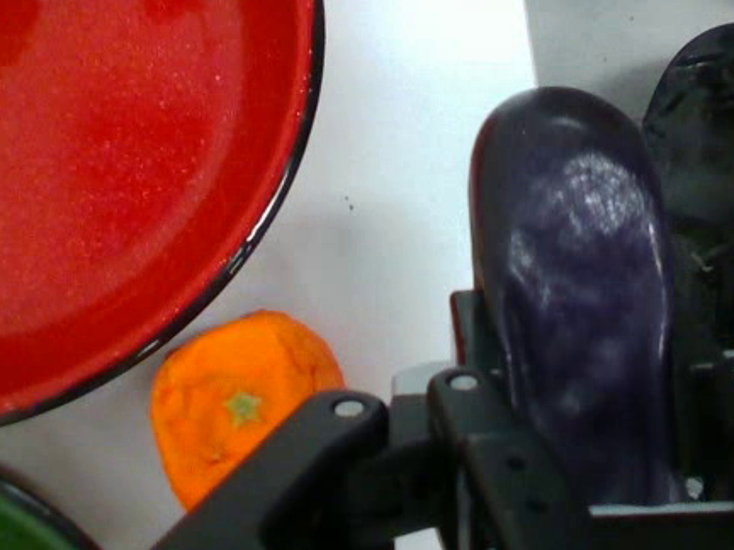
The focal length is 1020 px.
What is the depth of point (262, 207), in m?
0.30
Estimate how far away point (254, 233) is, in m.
0.30
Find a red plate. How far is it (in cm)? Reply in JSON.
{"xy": [84, 136], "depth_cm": 33.9}
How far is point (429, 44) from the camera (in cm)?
34.6
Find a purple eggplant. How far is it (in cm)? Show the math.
Location: (566, 204)
Opposite edges: (486, 303), (669, 291)
Span in the image = sqrt((669 - 486)^2 + (303 - 291)^2) = 183 px
Physical span ≈ 3.0 cm
Distance from the camera = focal length * physical span / span in the image = 1020 * 3.0 / 183 = 16.7 cm
